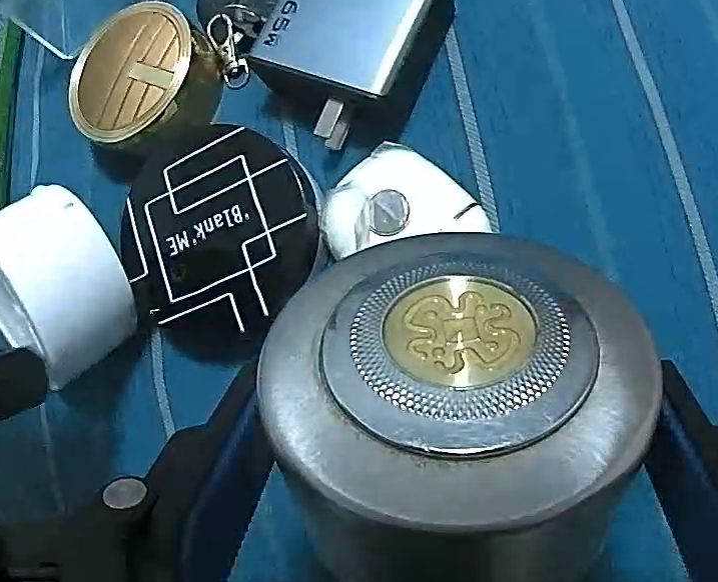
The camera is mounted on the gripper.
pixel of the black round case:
(222,230)
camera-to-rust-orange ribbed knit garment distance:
Not found
